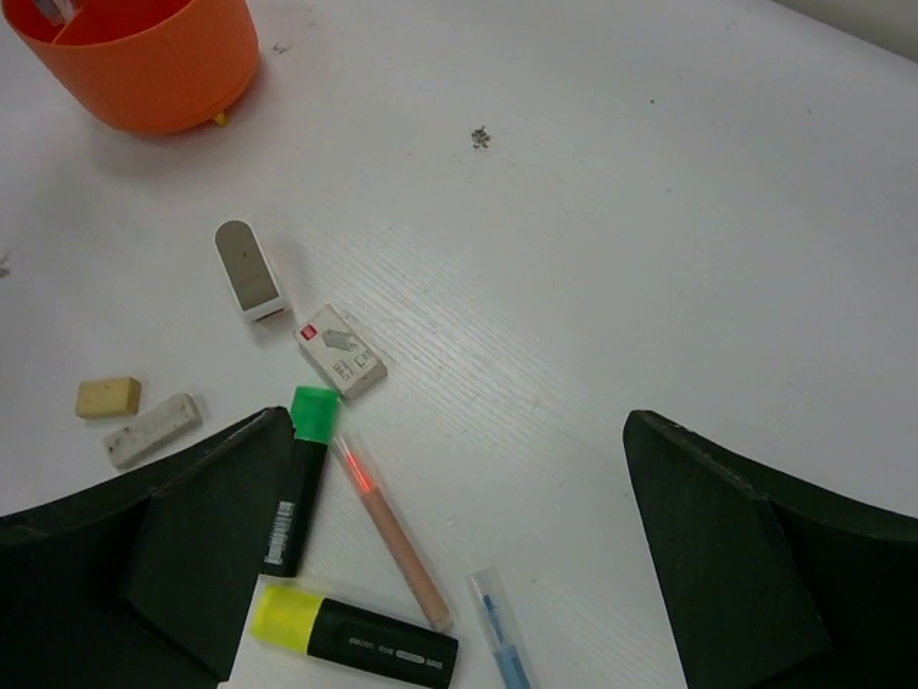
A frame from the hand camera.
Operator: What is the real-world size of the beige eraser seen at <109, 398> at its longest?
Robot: 36 mm.
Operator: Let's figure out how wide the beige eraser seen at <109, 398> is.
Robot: 23 mm.
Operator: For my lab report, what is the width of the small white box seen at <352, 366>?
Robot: 30 mm.
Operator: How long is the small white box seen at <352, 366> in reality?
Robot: 56 mm.
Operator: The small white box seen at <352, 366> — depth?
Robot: 335 mm.
